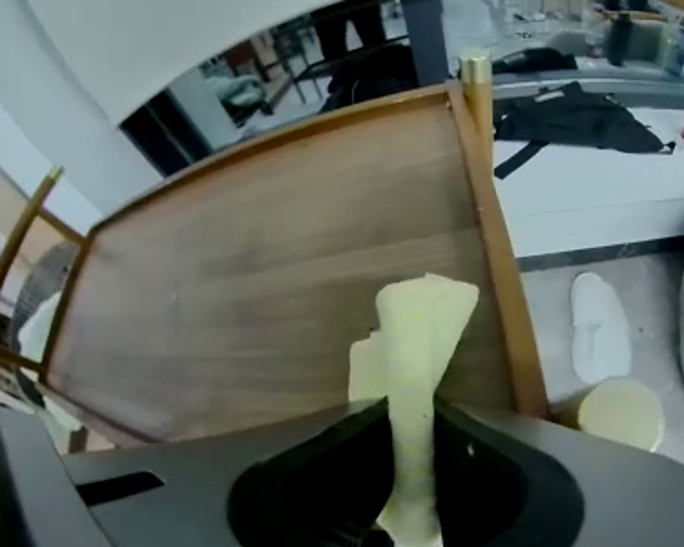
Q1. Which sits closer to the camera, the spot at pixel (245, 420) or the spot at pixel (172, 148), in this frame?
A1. the spot at pixel (245, 420)

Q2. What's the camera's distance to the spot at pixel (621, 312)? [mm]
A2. 513 millimetres

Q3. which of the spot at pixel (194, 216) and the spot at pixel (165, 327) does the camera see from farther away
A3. the spot at pixel (194, 216)

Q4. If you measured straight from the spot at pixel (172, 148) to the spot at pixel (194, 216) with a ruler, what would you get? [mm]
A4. 867 millimetres

